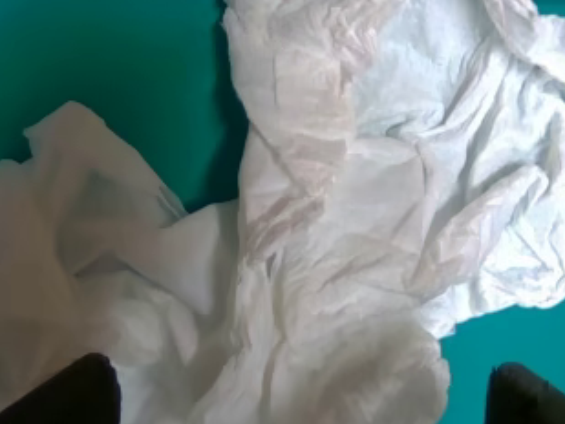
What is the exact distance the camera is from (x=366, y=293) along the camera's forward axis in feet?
0.358

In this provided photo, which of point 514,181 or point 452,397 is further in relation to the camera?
point 452,397

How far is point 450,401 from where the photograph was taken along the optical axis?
144mm

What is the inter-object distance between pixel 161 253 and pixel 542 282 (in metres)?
0.076

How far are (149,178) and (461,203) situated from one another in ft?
0.198

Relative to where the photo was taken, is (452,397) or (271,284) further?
(452,397)

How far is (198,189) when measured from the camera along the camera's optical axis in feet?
0.424

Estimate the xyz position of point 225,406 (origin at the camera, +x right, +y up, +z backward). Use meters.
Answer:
(-0.009, -0.033, -0.102)

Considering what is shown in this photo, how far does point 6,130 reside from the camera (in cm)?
12.2

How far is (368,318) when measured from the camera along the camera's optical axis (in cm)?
10.8

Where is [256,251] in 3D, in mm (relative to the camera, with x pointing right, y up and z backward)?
(-4, -7, -104)

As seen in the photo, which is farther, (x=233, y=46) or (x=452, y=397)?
(x=452, y=397)

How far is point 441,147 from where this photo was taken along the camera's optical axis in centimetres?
11.6

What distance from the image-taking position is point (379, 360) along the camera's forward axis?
10.3cm

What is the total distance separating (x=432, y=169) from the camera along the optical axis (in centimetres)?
11.4

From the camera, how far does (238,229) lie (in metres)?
0.107

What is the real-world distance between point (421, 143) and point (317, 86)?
0.92 inches

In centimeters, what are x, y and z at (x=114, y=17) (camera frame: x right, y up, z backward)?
(-3.5, 4.1, -12.3)

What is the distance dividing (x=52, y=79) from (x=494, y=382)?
101 mm
